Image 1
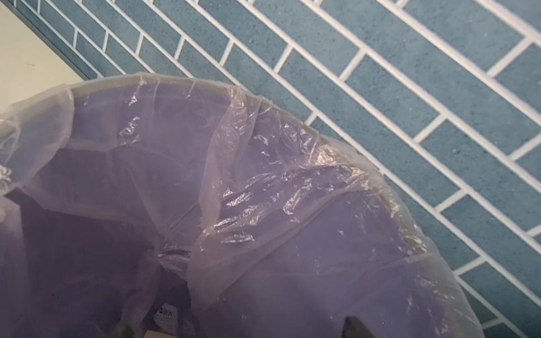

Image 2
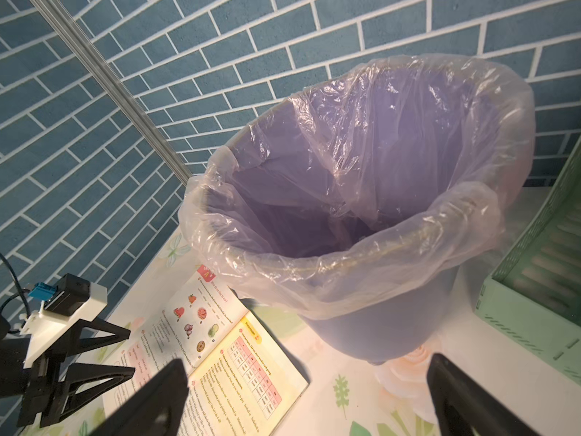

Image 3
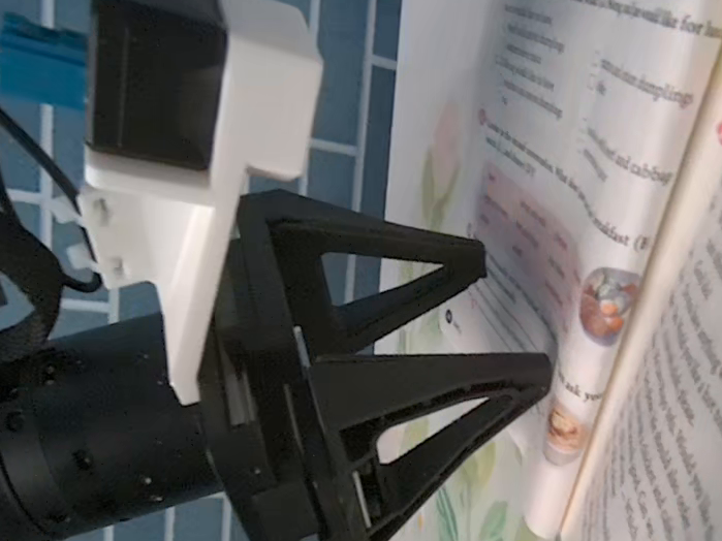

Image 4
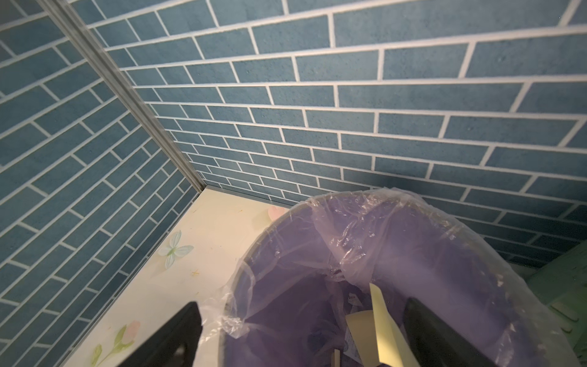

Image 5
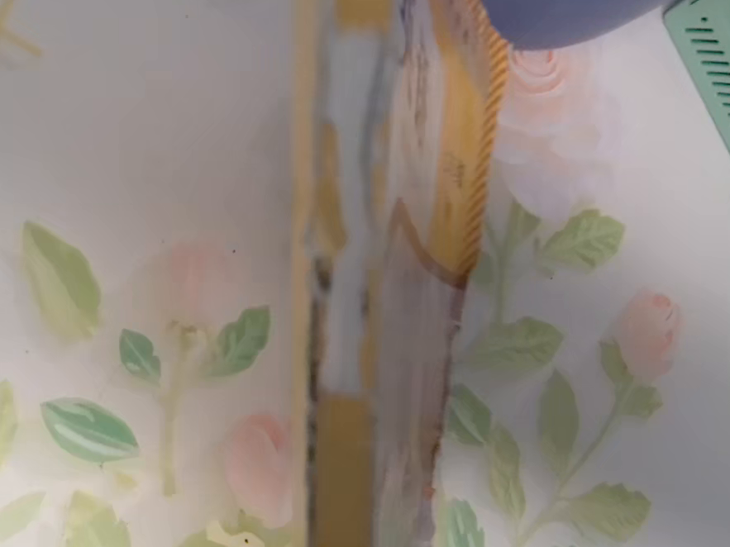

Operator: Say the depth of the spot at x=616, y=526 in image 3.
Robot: The spot at x=616, y=526 in image 3 sits about 0.179 m away.
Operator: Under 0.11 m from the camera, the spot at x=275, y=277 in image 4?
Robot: no
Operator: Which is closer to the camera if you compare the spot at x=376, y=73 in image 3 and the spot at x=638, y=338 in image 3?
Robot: The spot at x=638, y=338 in image 3, I think.
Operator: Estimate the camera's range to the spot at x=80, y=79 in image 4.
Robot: Looks like 0.468 m.
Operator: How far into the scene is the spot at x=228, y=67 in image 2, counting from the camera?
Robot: Maybe 0.501 m.
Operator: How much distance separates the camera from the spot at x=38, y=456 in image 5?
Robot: 0.195 m.
